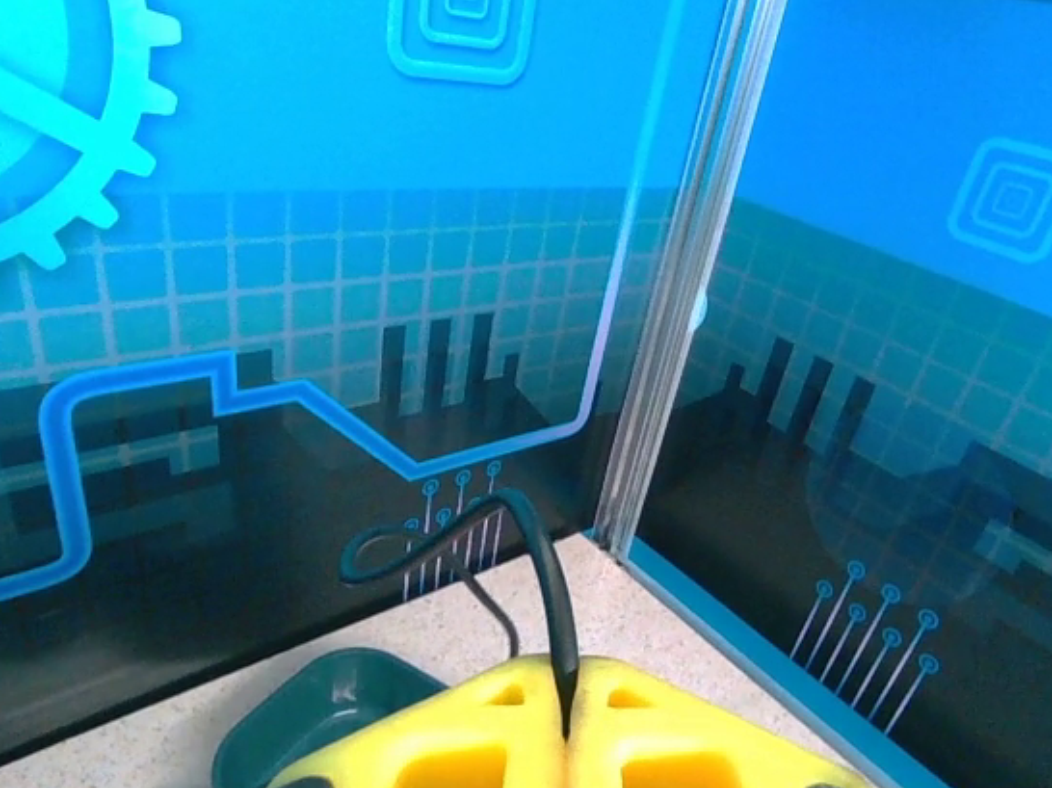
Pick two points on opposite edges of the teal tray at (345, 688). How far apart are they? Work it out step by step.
Actual size ≈ 14.9 cm
Opposite edges: (214, 760), (404, 661)
Size in pixels = √((404 - 214)² + (760 - 661)²) = 214 px
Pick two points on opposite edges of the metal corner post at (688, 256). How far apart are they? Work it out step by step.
Actual size ≈ 4.9 cm
Opposite edges: (664, 250), (712, 263)
Size in pixels = √((712 - 664)² + (263 - 250)²) = 50 px
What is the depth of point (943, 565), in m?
0.637
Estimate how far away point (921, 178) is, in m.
0.583
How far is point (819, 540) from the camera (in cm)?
72.4
